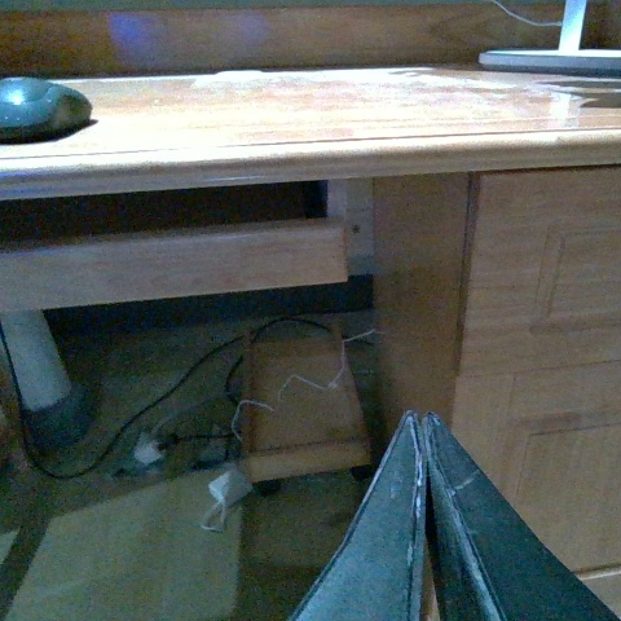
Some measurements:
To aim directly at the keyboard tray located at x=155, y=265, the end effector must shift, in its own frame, down.
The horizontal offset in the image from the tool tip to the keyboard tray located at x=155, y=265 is 0.165 metres left.
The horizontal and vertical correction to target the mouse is 0.248 metres left and 0.019 metres up.
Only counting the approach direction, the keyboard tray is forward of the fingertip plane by 0.261 metres.
